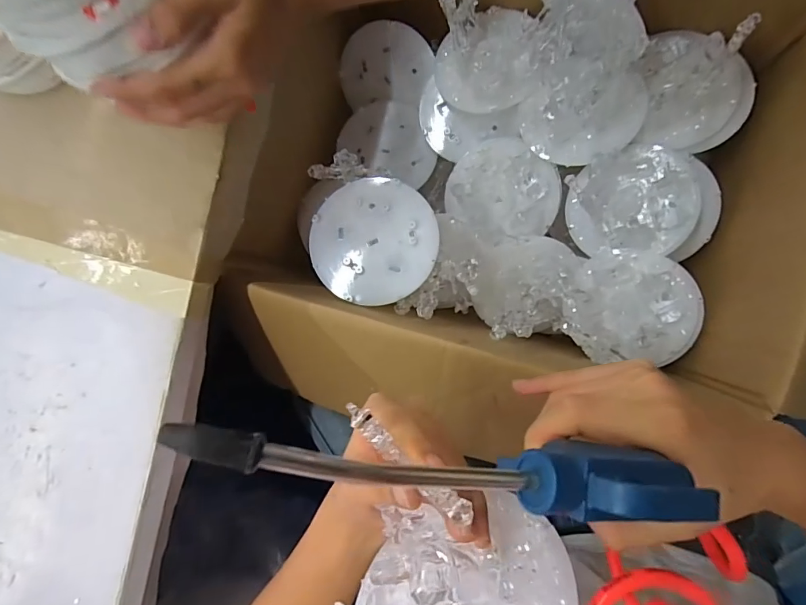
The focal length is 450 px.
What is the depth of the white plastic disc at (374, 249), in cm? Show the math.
Edge pixels: (308, 242), (439, 242)
Real size ≈ 13.3 cm
Size in the image = 439 − 308 = 131 px
Distance from the camera = focal length × real size ÷ size in the image = 450 × 13.3 ÷ 131 = 45.7 cm
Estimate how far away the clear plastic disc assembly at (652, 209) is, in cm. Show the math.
Edge pixels: (564, 204), (722, 204)
Real size ≈ 17.0 cm
Size in the image = 722 − 564 = 158 px
Distance from the camera = focal length × real size ÷ size in the image = 450 × 17.0 ÷ 158 = 48.4 cm
